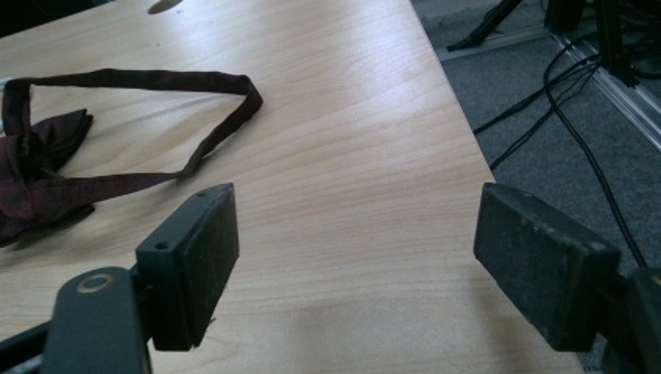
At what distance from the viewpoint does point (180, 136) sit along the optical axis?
0.694 ft

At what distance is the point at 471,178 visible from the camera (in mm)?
136

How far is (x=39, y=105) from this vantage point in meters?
0.307

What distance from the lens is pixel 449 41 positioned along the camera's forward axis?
1.341m

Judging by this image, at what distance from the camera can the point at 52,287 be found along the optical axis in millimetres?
161

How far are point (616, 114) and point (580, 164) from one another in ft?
0.681

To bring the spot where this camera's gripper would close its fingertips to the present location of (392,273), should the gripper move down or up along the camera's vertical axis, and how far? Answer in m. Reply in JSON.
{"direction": "down", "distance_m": 0.024}

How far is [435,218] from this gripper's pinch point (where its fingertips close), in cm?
3.6

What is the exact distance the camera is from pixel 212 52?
0.276 meters

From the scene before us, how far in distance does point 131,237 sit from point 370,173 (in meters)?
0.121

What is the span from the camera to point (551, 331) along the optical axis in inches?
2.68

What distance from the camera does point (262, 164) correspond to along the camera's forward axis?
17.5 cm

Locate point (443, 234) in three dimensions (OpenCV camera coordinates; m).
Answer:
(0.042, 0.018, 0.125)

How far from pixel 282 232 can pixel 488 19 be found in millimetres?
1349

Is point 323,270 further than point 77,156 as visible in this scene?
No

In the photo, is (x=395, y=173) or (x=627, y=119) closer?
(x=395, y=173)

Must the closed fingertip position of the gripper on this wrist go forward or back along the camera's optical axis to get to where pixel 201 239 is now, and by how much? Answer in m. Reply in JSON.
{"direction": "back", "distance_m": 0.036}

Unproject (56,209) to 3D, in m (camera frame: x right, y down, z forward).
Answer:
(-0.140, 0.012, 0.172)

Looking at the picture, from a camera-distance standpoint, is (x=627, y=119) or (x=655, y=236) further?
(x=627, y=119)

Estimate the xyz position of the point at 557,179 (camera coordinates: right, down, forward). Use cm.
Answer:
(57.6, -1.7, 85.3)

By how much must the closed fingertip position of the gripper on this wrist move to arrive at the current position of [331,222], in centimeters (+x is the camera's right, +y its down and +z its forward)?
(-0.8, 0.8, 2.9)

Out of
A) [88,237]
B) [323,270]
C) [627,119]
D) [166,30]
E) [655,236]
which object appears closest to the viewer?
[323,270]

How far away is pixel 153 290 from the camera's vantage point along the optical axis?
0.223 ft

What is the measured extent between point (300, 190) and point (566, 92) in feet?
3.807

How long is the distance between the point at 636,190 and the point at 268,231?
0.970 metres

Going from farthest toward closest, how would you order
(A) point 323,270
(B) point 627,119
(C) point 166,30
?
(B) point 627,119 → (C) point 166,30 → (A) point 323,270

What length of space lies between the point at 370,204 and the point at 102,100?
25.8 centimetres
